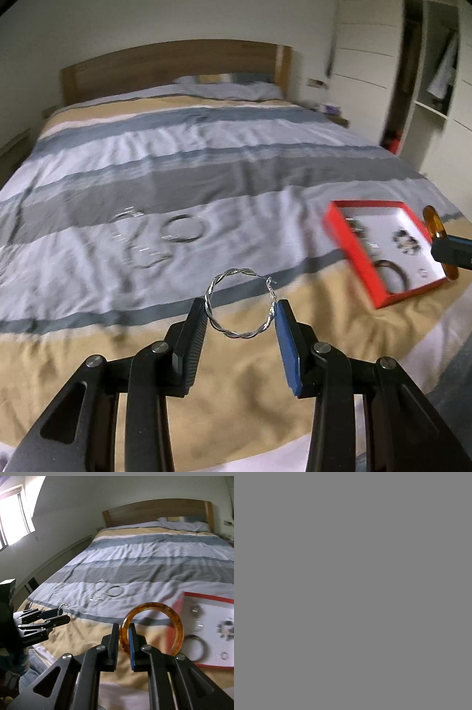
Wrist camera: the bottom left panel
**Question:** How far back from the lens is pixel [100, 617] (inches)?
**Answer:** 14.2 in, roughly.

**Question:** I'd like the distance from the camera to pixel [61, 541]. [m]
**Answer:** Somewhere near 1.486 m.

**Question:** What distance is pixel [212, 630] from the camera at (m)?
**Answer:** Roughly 0.198 m from the viewpoint.

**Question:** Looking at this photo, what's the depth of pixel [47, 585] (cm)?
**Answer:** Maybe 74.2 cm.

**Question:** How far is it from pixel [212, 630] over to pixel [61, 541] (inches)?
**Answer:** roughly 77.4 in

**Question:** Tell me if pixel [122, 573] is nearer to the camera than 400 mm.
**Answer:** no

